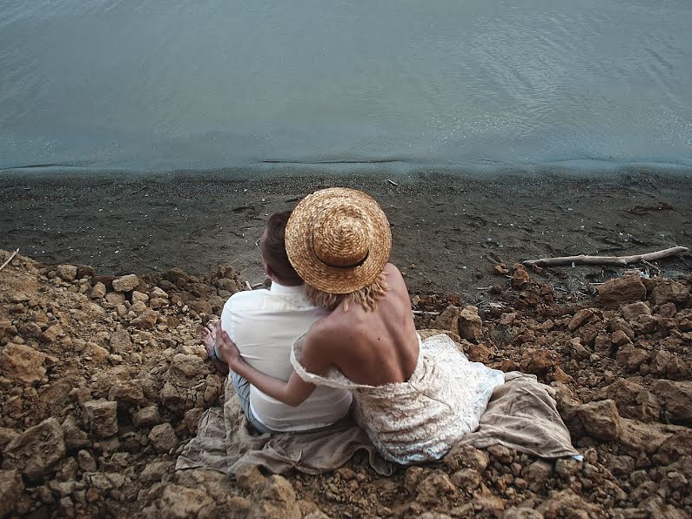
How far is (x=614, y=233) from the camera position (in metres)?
5.40

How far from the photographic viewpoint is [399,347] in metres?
2.42

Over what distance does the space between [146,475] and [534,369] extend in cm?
208

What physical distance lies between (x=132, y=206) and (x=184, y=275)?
1.67 meters

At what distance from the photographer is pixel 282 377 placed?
250 centimetres

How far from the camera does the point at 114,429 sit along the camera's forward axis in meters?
2.91

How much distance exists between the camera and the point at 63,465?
8.90 ft

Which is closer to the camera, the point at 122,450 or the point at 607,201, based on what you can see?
the point at 122,450

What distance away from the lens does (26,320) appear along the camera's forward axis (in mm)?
3435

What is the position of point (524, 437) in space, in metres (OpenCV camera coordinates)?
(0.77, 0.77, 2.62)

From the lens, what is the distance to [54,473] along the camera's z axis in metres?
2.69

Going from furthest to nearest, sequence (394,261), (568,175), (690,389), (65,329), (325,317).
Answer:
(568,175) > (394,261) > (65,329) > (690,389) > (325,317)

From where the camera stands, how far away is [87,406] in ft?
9.54

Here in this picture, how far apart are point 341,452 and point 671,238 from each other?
13.4 ft

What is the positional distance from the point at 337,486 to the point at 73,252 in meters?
3.58

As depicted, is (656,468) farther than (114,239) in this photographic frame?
No

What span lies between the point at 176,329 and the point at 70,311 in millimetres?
643

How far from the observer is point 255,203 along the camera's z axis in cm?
589

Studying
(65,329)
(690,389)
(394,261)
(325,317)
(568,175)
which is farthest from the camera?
(568,175)

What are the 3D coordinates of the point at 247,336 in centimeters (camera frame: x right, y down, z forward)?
(-40, 31, 248)

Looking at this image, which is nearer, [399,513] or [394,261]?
[399,513]

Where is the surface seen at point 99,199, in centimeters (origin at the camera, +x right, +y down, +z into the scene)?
(-243, -59, 602)

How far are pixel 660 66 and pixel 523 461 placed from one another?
269 inches
